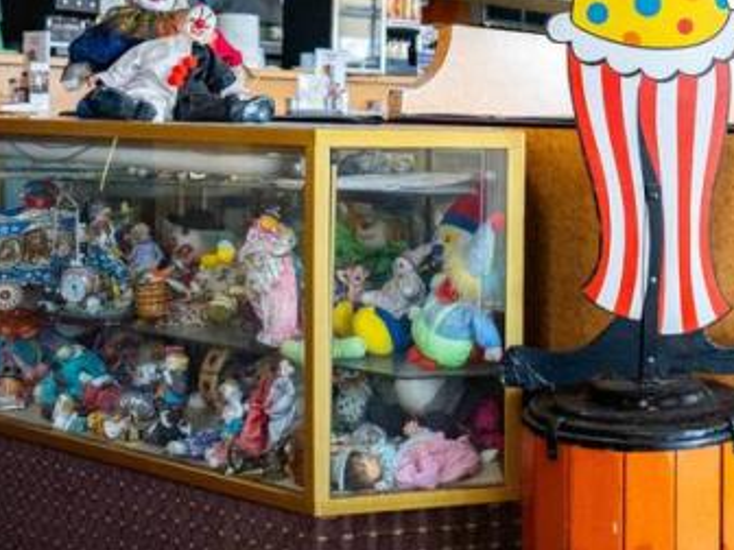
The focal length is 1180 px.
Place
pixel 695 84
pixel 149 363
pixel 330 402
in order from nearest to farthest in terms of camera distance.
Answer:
pixel 695 84 → pixel 330 402 → pixel 149 363

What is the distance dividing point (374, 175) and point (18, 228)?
1.01m

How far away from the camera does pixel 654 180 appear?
1.81m

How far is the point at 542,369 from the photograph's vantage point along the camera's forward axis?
1.92 metres

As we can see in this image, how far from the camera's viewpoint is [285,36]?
9.38 metres

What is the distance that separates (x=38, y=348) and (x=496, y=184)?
3.81 ft

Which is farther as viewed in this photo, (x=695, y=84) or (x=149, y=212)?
(x=149, y=212)

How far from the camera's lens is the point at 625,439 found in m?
1.71

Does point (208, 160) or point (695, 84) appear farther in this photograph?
point (208, 160)

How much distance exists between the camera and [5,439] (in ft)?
8.90

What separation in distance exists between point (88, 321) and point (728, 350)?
1384 millimetres

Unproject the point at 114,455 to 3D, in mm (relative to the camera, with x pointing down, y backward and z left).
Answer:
(339, -2454, 465)

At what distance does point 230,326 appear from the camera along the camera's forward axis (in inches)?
91.7

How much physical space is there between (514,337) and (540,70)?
1.52 m

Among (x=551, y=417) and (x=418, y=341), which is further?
(x=418, y=341)

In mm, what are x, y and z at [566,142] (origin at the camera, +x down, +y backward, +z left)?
(-244, -2150, -369)

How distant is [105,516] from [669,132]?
1.37 m

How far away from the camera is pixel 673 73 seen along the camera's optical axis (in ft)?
5.79

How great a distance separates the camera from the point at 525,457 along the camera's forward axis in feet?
6.15

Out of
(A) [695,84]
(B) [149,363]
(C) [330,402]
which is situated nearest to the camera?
(A) [695,84]

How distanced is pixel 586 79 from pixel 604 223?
0.23 metres

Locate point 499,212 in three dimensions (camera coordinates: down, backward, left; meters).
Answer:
(-0.11, -2.10, -0.24)

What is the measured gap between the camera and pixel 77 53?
286cm
